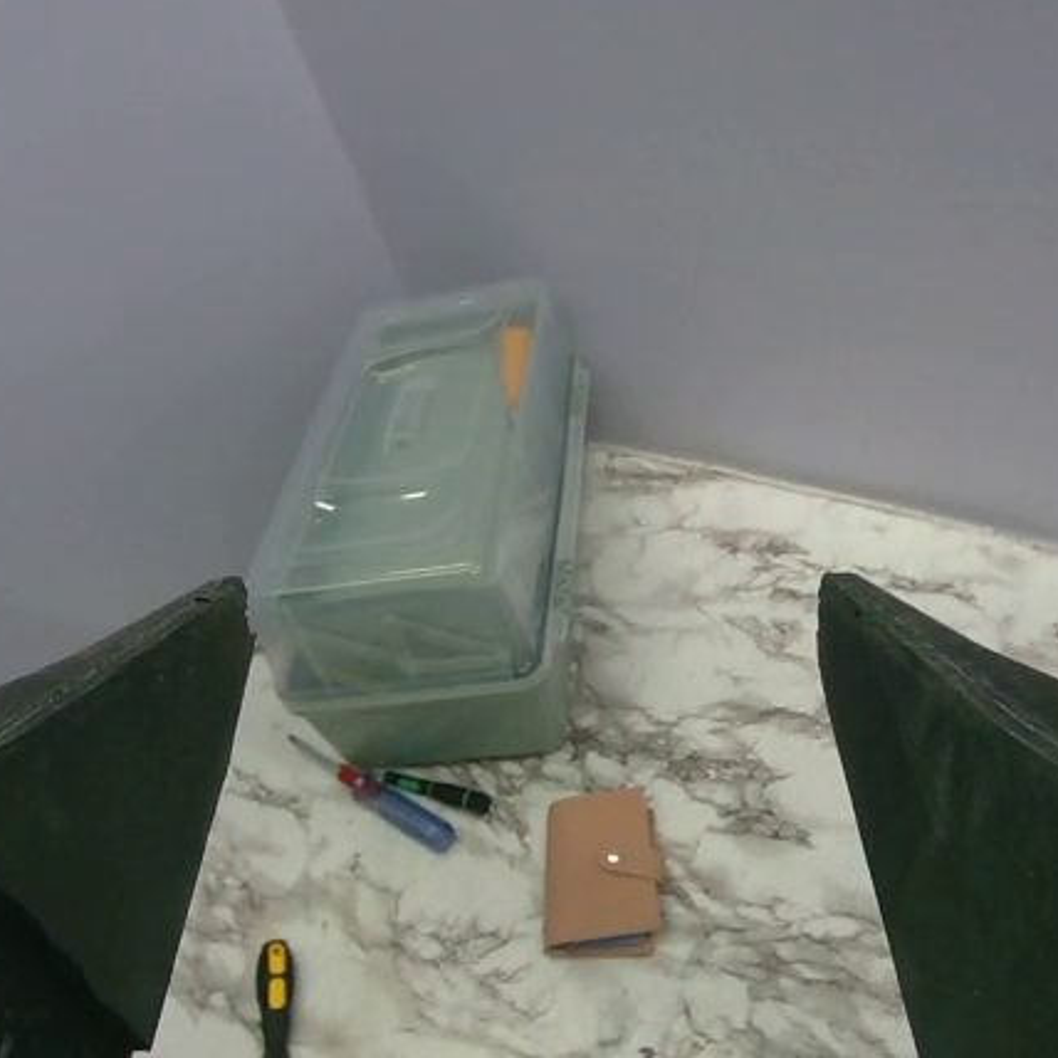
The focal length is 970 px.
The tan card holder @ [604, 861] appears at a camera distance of 66.7 centimetres.
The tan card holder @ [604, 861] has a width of 8.1 centimetres.
